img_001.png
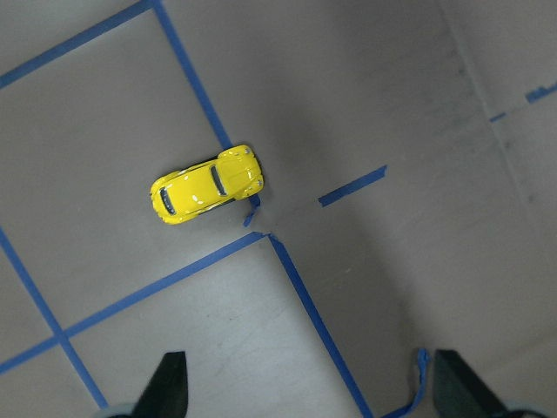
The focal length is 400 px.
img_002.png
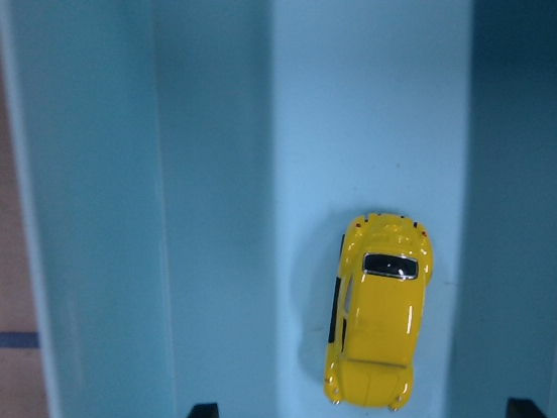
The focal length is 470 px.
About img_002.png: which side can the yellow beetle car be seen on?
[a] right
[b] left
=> [a] right
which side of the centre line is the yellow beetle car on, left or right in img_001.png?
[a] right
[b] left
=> [b] left
